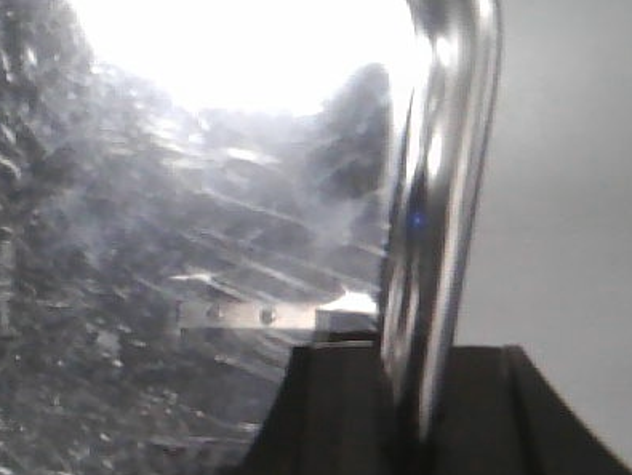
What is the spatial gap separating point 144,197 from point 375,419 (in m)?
0.07

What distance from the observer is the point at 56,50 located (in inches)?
5.68

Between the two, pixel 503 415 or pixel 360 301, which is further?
pixel 360 301

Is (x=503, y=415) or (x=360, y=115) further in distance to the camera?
(x=360, y=115)

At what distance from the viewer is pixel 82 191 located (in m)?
0.15

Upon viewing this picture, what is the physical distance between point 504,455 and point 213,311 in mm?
70

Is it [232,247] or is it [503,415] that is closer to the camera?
[503,415]

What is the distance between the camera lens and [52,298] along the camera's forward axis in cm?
15.0

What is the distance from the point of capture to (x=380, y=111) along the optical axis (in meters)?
0.14

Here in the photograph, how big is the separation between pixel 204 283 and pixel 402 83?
5.1cm

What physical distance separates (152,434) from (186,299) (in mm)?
25

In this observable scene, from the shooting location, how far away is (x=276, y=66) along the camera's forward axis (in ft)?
0.47

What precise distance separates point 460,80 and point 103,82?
2.60 inches

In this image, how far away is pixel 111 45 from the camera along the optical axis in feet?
0.47

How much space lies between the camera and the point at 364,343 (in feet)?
0.42

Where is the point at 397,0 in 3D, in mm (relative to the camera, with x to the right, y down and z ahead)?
(15, -43, 138)

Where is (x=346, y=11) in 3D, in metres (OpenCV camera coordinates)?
(0.005, -0.041, 0.139)

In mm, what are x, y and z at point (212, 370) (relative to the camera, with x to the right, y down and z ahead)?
(-19, 24, 147)

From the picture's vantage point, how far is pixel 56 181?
0.15m

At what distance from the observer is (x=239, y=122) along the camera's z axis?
0.14 m

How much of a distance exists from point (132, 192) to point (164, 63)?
24mm
